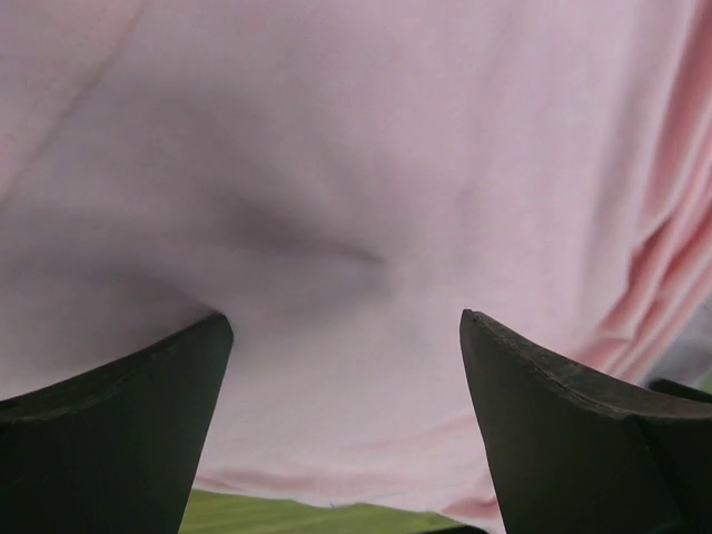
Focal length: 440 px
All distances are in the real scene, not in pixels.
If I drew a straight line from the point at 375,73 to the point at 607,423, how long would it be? Around 0.112 meters, point to point.
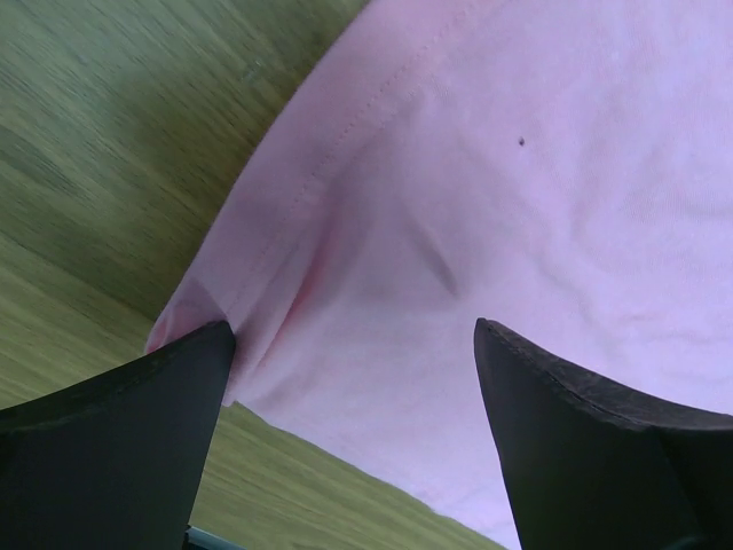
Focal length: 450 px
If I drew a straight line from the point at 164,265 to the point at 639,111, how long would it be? Around 0.154 meters, point to point.
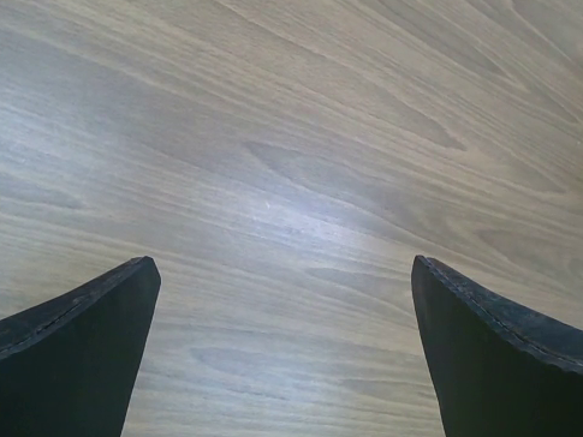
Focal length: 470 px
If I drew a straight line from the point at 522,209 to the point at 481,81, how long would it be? Around 0.120 meters, point to point.
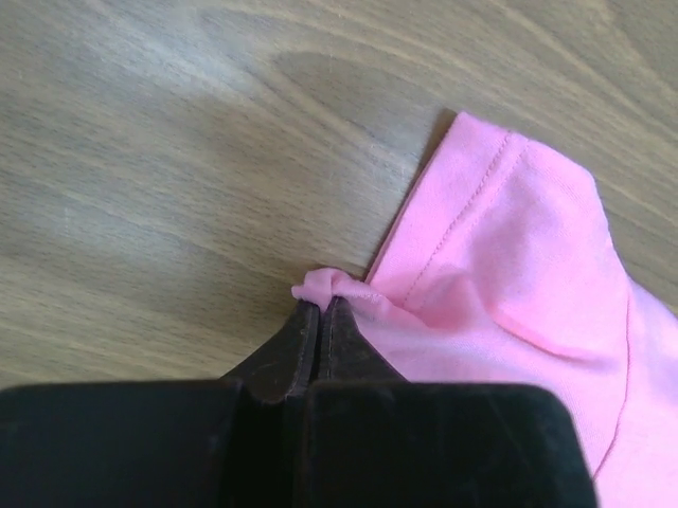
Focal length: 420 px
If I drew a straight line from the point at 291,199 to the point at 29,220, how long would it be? Around 0.080 meters, point to point.
